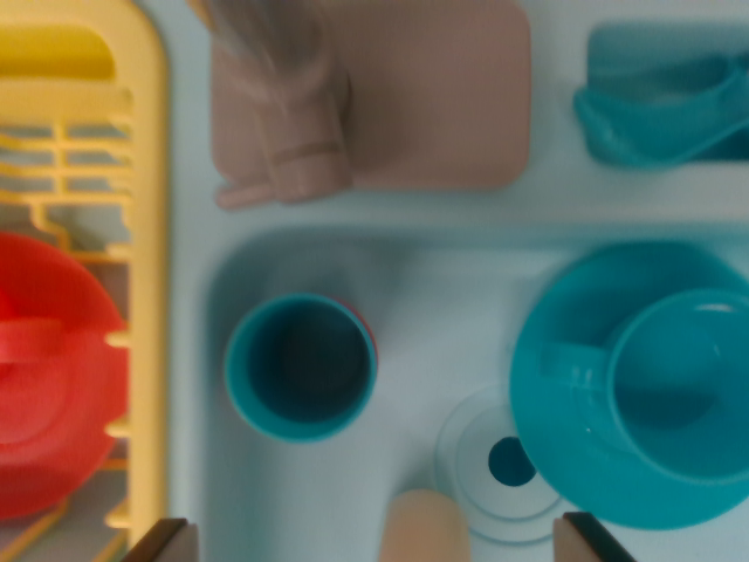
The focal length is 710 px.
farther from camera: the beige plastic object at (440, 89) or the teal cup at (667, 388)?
In terms of distance to the camera, between the beige plastic object at (440, 89) and the teal cup at (667, 388) the larger belongs to the teal cup.
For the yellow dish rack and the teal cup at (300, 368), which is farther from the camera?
Checking the yellow dish rack against the teal cup at (300, 368), the farther from the camera turns out to be the teal cup.
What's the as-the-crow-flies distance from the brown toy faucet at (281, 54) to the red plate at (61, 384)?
The direct distance between the brown toy faucet at (281, 54) and the red plate at (61, 384) works out to 6.6 in.
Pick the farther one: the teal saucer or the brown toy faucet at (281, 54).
Of the teal saucer and the brown toy faucet at (281, 54), the more distant from the viewpoint is the teal saucer.
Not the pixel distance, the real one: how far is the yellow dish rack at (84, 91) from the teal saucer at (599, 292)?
The Euclidean distance from the yellow dish rack at (84, 91) to the teal saucer at (599, 292) measures 7.0 in.
